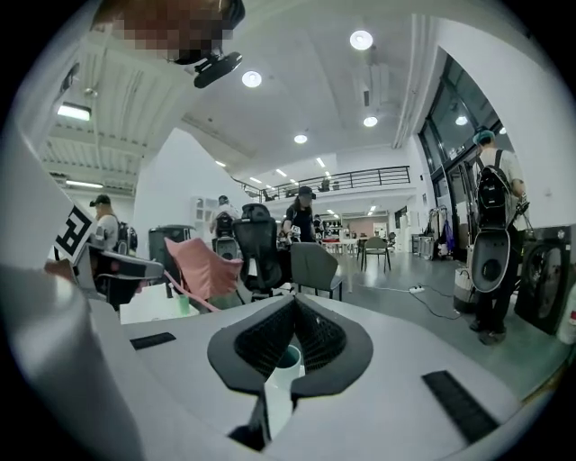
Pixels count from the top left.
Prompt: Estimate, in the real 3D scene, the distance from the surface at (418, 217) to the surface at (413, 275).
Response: ~345 centimetres

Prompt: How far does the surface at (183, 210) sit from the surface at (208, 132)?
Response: ~456 centimetres

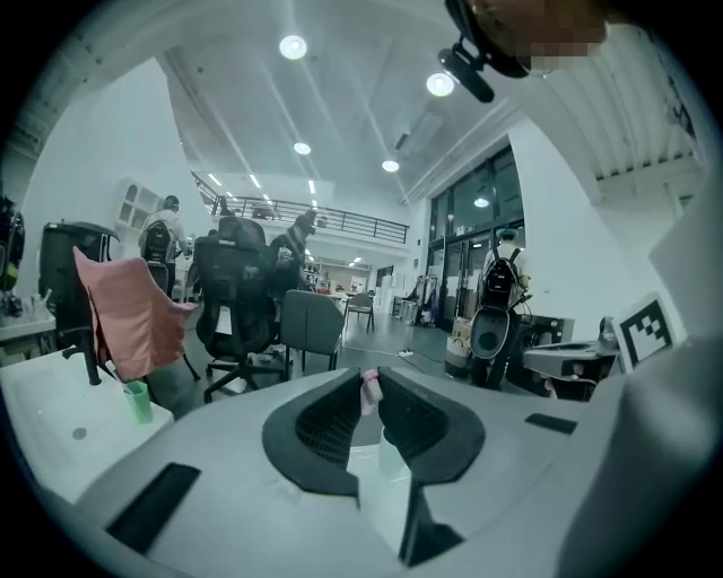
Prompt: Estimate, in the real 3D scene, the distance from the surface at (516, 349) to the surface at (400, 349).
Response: ~161 centimetres

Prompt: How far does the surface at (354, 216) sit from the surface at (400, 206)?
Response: ~198 centimetres

